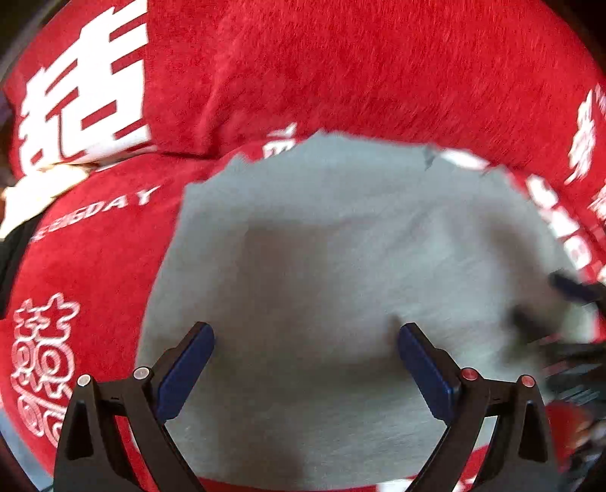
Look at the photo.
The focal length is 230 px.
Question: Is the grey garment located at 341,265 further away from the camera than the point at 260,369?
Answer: yes

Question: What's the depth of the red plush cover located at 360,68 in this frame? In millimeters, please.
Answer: approximately 170 mm

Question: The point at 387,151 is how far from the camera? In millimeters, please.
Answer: approximately 230 mm

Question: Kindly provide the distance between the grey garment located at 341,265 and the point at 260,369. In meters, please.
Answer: approximately 0.086 m

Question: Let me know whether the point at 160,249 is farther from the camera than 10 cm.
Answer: yes

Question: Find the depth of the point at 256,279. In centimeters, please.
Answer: approximately 15.8 cm

